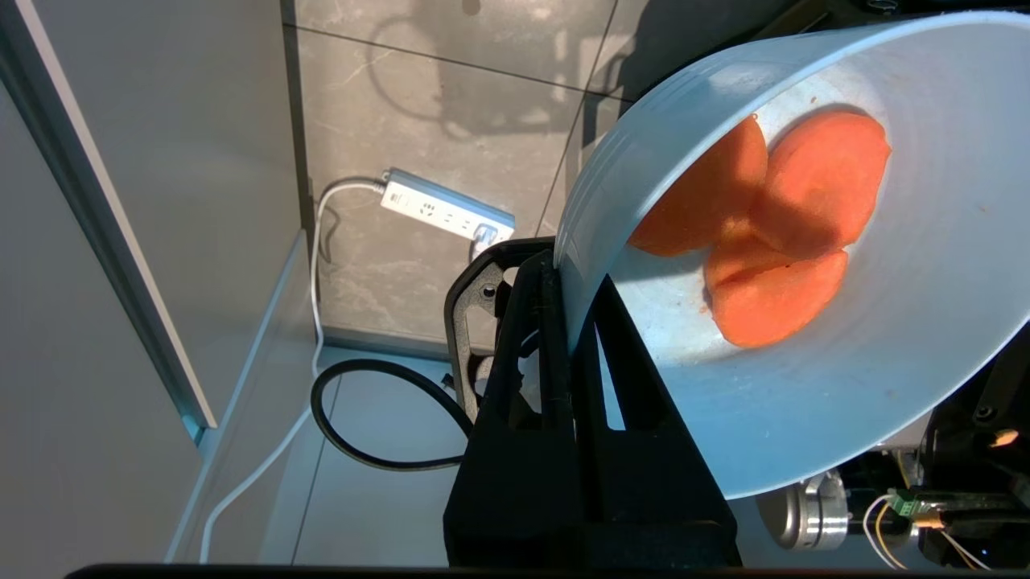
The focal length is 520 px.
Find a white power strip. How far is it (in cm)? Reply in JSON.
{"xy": [447, 214], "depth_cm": 81.1}
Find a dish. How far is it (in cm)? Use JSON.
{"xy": [805, 418], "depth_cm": 15.1}
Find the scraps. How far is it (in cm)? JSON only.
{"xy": [772, 224], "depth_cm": 13.3}
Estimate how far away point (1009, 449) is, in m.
0.424
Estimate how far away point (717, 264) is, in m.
0.145
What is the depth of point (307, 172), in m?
0.789
